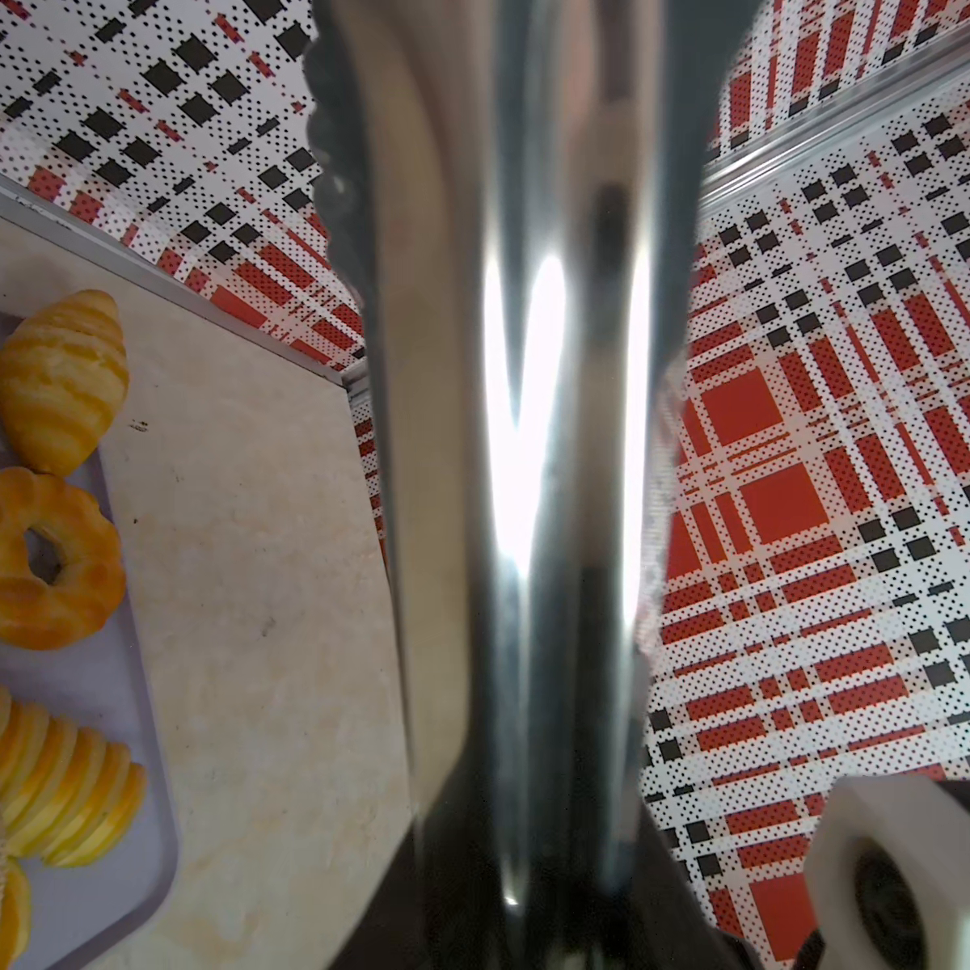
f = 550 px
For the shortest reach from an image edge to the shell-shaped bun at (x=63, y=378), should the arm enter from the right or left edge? Left
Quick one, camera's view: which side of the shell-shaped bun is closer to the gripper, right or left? Right
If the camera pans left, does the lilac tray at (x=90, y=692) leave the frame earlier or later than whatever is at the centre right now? Later
